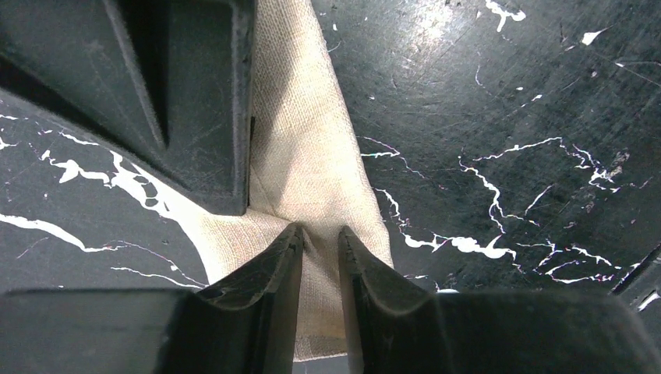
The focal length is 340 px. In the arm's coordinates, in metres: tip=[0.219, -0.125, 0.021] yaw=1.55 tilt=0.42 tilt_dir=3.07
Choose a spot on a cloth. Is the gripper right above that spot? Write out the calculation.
Cloth: at (310, 190)
Spot straight below the gripper: (319, 227)
Gap right in the picture ≈ -0.003 m
Gap up in the picture ≈ 0.018 m
Picture right, in the arm's axes = (cos(yaw), sin(yaw)) = (cos(1.55), sin(1.55)) = (0.021, 1.000)
Picture up, in the arm's axes = (-sin(yaw), cos(yaw)) = (-1.000, 0.021)
Move = gap right × picture right + gap up × picture up = -0.003 × (0.021, 1.000) + 0.018 × (-1.000, 0.021) = (-0.018, -0.003) m
New position = tip + move = (0.219, -0.125) + (-0.018, -0.003) = (0.201, -0.128) m
Distance to move = √((-0.018)² + (-0.003)²) = 0.018 m
Lined up (within 0.02 m)? 0.018 < 0.02, so yes
